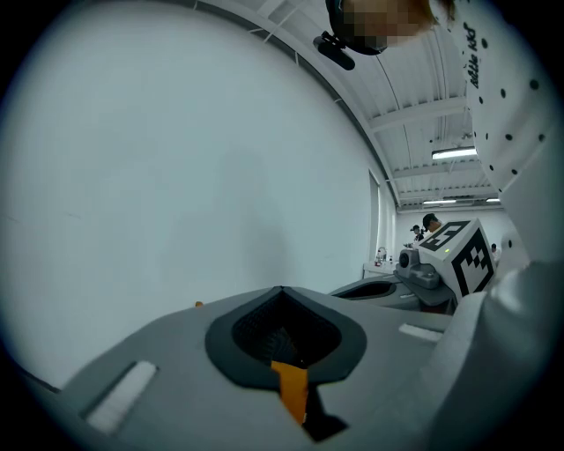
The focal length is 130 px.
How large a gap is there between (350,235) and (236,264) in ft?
3.426

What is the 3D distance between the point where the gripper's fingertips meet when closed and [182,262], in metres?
0.427

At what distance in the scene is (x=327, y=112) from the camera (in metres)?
1.049

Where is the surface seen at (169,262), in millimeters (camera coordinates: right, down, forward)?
(-356, 122, 342)

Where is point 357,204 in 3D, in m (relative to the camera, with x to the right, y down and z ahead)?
(0.805, -0.202, 1.303)

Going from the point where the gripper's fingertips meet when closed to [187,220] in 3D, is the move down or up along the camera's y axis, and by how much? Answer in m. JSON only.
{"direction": "up", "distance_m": 0.064}

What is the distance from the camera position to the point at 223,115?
0.453 metres

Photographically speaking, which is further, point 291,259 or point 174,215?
point 291,259

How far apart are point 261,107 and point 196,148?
17.19 inches

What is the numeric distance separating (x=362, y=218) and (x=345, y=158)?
0.689 meters

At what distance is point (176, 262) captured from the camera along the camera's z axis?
35.7 centimetres

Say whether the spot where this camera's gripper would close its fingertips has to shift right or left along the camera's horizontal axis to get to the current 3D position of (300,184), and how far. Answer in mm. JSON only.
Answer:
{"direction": "right", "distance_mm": 102}

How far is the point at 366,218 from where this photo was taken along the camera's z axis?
148.4cm

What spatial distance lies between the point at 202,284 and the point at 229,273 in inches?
4.26

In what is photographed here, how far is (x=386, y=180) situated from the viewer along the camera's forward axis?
2.840 meters

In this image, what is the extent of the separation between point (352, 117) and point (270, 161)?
1840 millimetres

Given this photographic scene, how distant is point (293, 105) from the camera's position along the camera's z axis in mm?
736

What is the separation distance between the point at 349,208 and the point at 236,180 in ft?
3.409

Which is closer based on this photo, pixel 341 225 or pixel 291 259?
pixel 291 259

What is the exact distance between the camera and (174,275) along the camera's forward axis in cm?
34.9

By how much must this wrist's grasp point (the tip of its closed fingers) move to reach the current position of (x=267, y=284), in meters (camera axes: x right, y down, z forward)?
(-0.073, 0.222, 0.465)

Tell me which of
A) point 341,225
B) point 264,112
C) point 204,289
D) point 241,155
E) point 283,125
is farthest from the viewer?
point 341,225

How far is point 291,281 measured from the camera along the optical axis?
667 millimetres

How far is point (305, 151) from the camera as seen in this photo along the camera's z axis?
78.4 centimetres

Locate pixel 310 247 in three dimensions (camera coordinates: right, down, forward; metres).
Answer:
(0.172, 0.145, 0.776)

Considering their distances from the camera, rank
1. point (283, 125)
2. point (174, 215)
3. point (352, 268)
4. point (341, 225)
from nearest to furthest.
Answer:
point (174, 215)
point (283, 125)
point (341, 225)
point (352, 268)

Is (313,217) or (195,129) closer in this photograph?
(195,129)
